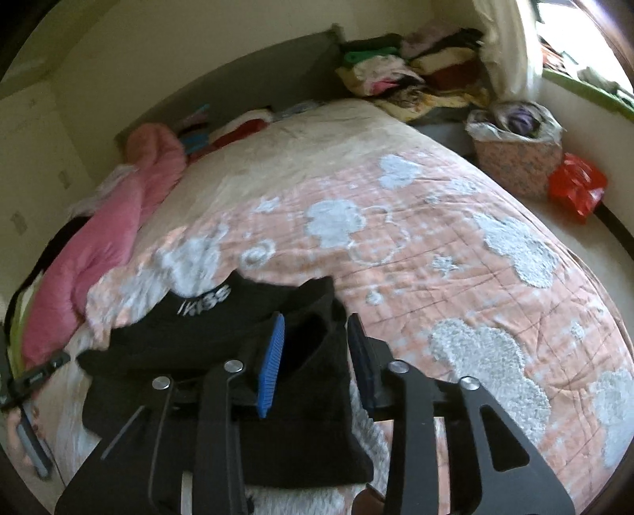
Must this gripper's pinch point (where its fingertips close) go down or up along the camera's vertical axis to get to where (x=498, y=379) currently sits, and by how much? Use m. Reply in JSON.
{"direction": "down", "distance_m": 0.066}

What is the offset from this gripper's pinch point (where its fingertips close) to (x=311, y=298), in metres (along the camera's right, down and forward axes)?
(-0.005, 0.005, 0.134)

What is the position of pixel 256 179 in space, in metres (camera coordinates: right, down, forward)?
(-0.172, -0.239, 0.684)

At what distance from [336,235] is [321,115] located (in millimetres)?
1088

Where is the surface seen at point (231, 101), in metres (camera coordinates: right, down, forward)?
(-0.628, -1.196, 1.471)

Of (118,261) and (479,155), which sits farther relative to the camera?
(479,155)

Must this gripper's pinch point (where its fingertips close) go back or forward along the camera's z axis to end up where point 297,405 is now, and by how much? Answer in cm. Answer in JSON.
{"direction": "forward", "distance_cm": 4.8}

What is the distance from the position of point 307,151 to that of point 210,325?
62.5 centimetres

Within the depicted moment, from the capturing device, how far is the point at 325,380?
190 mm

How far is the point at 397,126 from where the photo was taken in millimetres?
672

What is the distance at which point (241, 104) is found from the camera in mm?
1499

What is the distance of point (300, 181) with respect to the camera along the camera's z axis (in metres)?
0.568

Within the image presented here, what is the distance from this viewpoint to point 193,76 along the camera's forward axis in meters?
1.425

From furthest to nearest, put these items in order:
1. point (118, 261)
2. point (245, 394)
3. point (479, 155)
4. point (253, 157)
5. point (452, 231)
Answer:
point (479, 155)
point (253, 157)
point (118, 261)
point (452, 231)
point (245, 394)

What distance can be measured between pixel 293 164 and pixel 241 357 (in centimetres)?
67.7

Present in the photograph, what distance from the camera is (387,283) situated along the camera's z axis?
10.50 inches

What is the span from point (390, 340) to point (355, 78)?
1499 millimetres

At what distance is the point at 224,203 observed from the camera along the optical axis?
618mm

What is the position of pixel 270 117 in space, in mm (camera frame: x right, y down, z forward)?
(-312, -993, 1474)

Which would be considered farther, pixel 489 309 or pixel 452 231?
pixel 452 231

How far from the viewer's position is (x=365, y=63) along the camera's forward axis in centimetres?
106.2

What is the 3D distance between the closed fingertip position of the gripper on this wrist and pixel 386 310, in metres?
0.136

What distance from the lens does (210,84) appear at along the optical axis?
1.398 meters

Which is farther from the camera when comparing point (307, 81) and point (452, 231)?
point (307, 81)

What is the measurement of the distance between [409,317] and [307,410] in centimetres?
13.2

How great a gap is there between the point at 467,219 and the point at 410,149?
1.009 ft

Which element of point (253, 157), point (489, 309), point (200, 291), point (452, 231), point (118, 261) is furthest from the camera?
point (253, 157)
